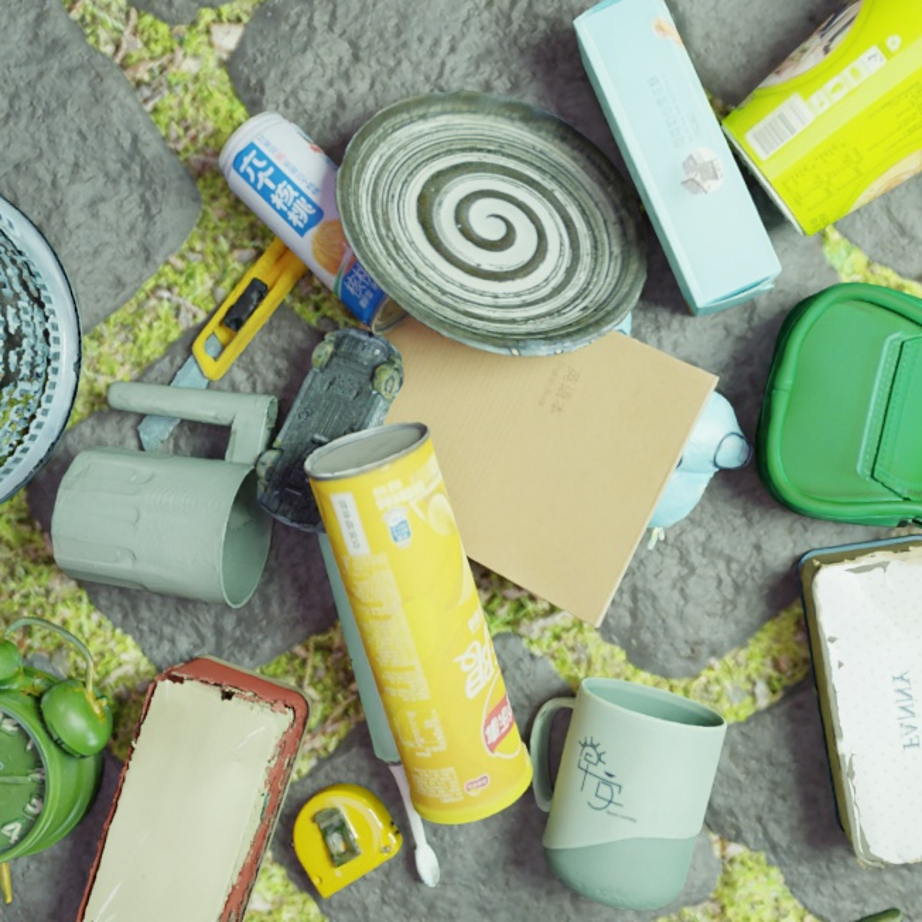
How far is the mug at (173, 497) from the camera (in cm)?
75.4
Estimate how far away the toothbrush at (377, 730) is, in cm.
76.3
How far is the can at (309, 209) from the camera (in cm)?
73.5
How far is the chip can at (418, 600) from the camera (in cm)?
70.7
